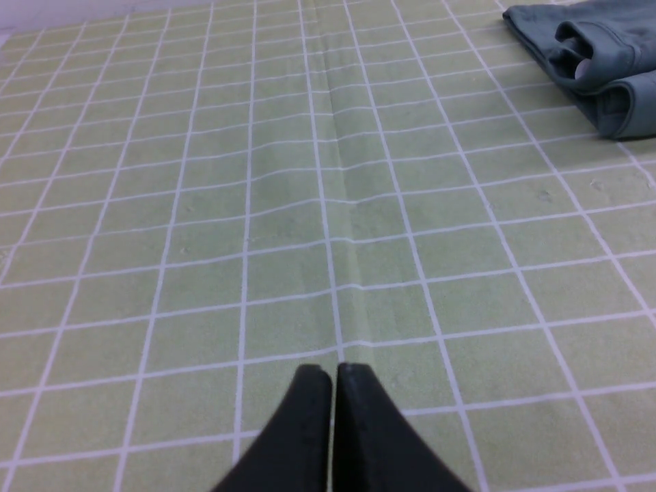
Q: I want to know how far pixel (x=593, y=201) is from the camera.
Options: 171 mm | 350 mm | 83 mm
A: 350 mm
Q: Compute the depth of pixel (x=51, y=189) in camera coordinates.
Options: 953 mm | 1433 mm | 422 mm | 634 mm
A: 422 mm
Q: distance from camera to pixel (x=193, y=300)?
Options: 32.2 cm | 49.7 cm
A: 32.2 cm
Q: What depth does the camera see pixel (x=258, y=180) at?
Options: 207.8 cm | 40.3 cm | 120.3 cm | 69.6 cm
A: 40.3 cm
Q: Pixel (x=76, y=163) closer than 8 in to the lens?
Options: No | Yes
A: No
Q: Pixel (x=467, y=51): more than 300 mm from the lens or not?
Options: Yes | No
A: Yes
